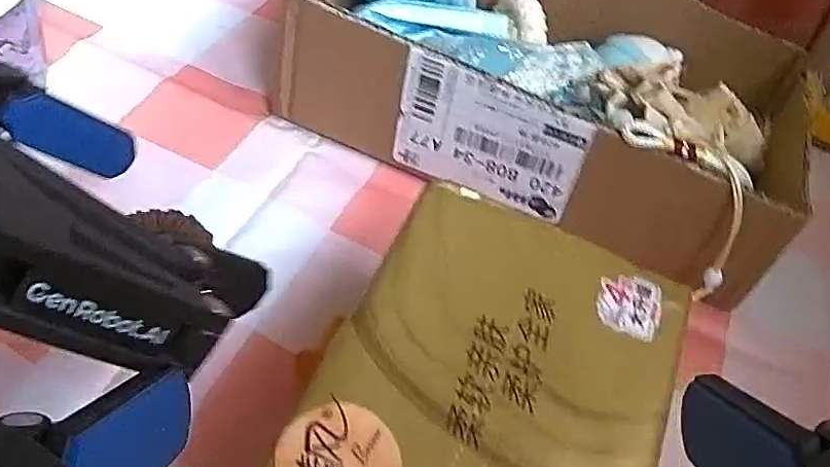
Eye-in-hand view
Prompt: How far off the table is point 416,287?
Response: It's 0.058 meters up.

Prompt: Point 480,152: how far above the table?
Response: It's 0.030 meters up.

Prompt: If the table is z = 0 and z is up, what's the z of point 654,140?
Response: It's 0.068 meters up.

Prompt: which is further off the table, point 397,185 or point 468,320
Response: It's point 468,320.

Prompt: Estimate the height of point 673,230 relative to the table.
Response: It's 0.032 meters up.

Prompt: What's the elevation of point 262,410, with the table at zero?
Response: It's 0.000 meters up.

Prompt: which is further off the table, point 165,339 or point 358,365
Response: Point 165,339 is higher.

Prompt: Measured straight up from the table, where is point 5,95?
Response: Its height is 0.078 meters.

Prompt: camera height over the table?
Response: It's 0.221 meters up.

